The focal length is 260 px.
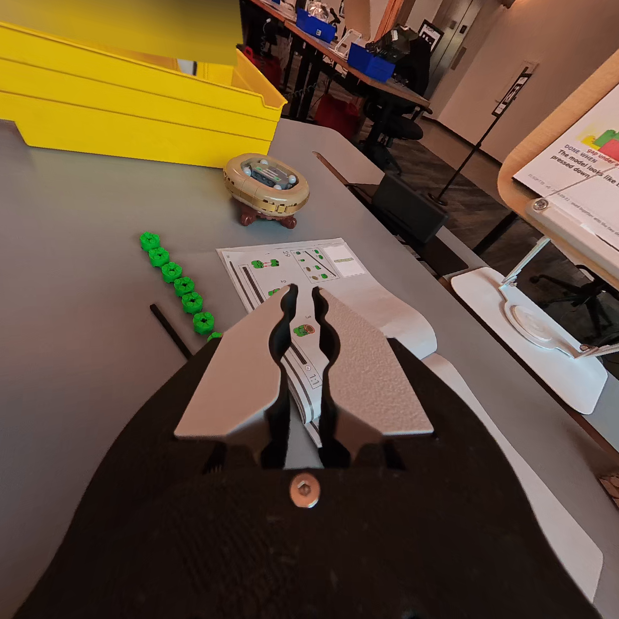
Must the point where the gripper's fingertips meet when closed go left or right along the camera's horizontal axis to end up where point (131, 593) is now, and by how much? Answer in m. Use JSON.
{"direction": "left", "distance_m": 0.025}

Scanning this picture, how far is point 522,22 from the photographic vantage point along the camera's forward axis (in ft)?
16.24

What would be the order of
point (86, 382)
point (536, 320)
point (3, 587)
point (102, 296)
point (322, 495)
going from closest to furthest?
point (322, 495), point (3, 587), point (86, 382), point (102, 296), point (536, 320)

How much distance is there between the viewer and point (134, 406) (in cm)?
16.5

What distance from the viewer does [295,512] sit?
0.05m

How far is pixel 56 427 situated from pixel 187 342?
0.08 metres

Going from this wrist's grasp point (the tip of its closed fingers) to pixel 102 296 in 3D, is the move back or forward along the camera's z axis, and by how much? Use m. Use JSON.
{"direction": "forward", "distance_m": 0.048}

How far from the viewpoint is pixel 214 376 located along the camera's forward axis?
8.0 cm

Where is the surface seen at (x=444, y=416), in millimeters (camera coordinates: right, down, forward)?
(35, 28, 68)

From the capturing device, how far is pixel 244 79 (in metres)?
0.42

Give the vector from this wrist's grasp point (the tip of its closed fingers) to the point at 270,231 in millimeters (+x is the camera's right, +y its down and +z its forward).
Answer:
(-48, -85, 173)

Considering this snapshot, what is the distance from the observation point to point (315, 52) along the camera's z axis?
2.17 metres

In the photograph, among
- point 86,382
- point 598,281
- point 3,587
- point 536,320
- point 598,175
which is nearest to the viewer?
point 3,587

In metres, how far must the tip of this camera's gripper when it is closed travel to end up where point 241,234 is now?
0.19

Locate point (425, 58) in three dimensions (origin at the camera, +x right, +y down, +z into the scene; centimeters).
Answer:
(108.0, -233.8, 241.9)

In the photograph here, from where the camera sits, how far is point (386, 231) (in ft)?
1.42

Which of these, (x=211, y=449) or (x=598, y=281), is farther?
(x=598, y=281)

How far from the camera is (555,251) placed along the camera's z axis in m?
3.21

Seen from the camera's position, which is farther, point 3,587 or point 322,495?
point 3,587

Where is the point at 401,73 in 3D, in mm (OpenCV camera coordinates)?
(870, -2240, 2463)

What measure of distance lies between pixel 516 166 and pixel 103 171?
18.75 inches

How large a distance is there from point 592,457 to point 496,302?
0.21 meters

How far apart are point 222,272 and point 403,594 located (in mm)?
255

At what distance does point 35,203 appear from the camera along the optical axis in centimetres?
23.5

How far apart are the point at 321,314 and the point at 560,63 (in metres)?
7.81

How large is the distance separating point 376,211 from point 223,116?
0.28 m

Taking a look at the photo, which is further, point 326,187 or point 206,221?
point 326,187
